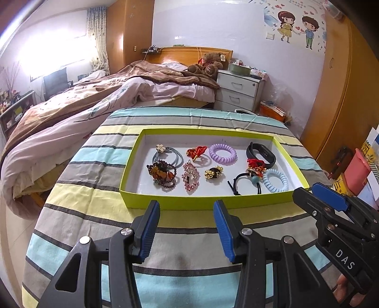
| farthest of the white nightstand @ (x=239, y=91) and the lime-green tray @ (x=201, y=203) | the white nightstand |
| the teal bead @ (x=255, y=179) depth | 21 cm |
| depth order the pink crystal clip @ (x=190, y=178) vs the black wristband @ (x=260, y=155) - farther | the black wristband |
| pixel (x=107, y=178)/the striped cloth @ (x=95, y=209) farther from lens | pixel (x=107, y=178) |
| distance camera to the small gold-and-black charm @ (x=213, y=173) | 21 cm |
| depth order the red knotted ornament @ (x=197, y=151) vs pixel (x=118, y=213) - farther | the red knotted ornament @ (x=197, y=151) |
